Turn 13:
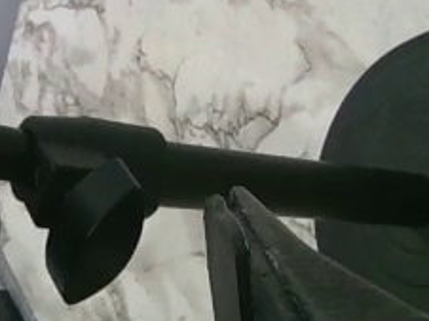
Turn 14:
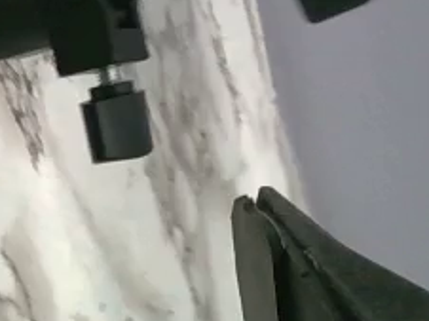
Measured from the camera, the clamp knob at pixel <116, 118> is 0.14 m away.
